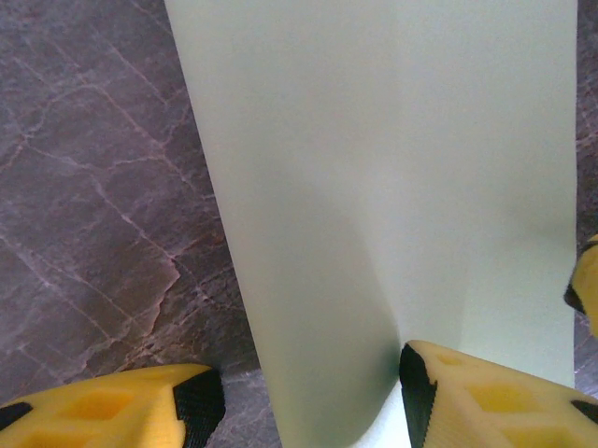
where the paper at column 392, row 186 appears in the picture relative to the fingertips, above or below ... Above
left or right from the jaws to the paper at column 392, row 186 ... Right
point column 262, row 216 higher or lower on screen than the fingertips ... Higher
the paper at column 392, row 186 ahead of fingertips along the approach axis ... 10 millimetres
